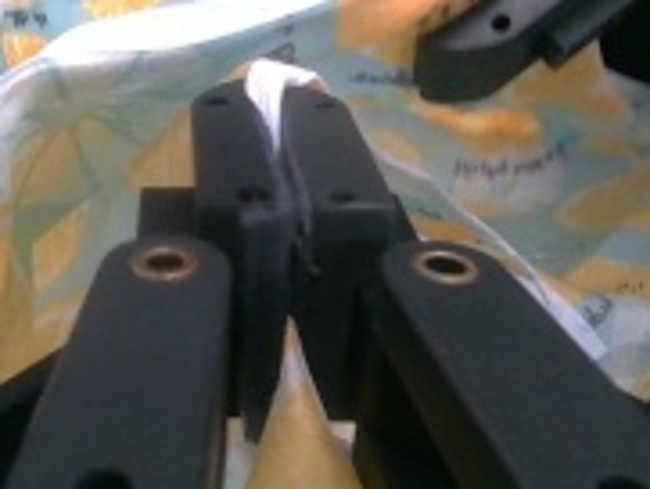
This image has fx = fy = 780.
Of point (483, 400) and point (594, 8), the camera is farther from point (594, 8).
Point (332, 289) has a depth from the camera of 9 cm.
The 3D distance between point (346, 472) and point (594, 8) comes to 11 cm.
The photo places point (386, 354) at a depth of 8 cm.
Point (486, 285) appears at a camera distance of 8 cm.
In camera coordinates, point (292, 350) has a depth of 9 cm.
